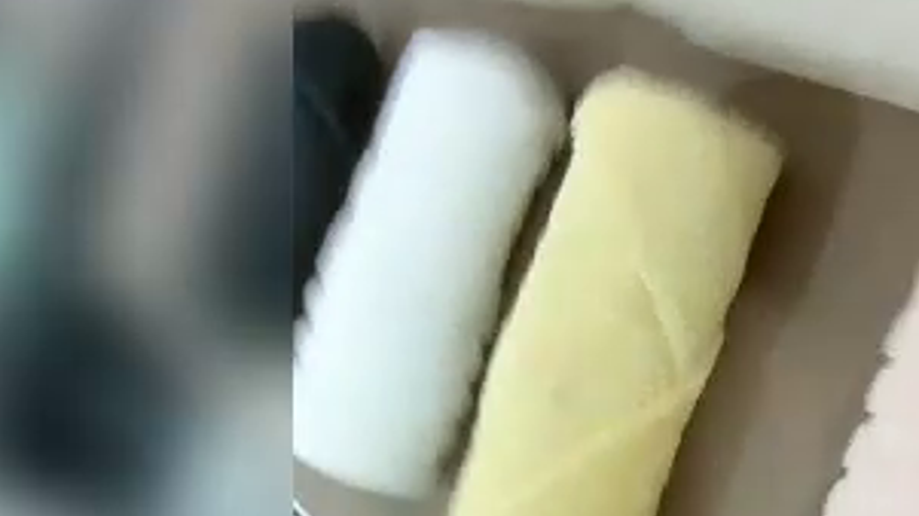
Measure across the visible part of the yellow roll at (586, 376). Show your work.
Physical size: about 7.8 cm
Opposite edges: (495, 345), (688, 412)
Size in the image = sqrt((688 - 495)^2 + (412 - 345)^2) = 204 px
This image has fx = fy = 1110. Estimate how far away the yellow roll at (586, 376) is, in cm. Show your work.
Depth = focal length * physical size / size in the image = 1110 * 7.8 / 204 = 42.4 cm
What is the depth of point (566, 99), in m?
0.523
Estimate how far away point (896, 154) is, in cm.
38.2
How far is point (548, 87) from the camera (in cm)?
49.1
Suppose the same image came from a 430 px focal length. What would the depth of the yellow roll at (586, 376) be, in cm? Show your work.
Depth = focal length * physical size / size in the image = 430 * 7.8 / 204 = 16.4 cm
